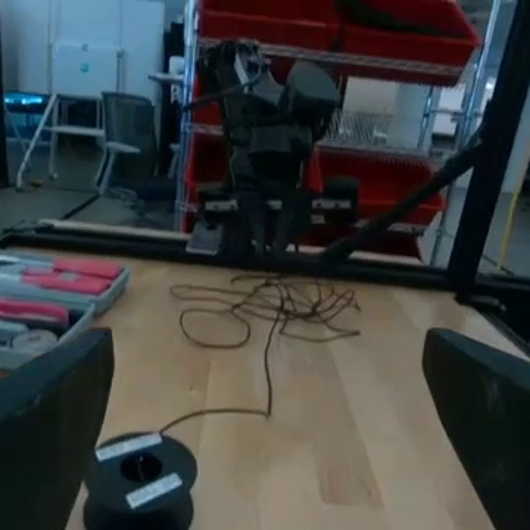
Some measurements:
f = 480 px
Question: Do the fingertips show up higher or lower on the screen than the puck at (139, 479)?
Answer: higher

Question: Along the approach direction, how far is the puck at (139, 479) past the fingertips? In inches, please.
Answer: about 5.0 in

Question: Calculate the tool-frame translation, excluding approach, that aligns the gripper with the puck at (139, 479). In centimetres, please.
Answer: left by 6.6 cm, down by 15.9 cm

